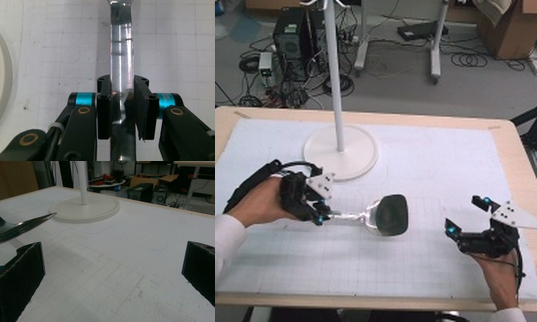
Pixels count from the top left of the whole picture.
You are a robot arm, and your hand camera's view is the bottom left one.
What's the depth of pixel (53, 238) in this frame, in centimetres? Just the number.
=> 29.7
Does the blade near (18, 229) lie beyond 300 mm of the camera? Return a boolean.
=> False
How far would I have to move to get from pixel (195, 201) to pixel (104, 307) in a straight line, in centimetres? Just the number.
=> 253.2
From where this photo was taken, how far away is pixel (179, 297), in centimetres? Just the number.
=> 17.9
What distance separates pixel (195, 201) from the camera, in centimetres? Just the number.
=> 223.9
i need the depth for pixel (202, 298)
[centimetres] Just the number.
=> 17.8
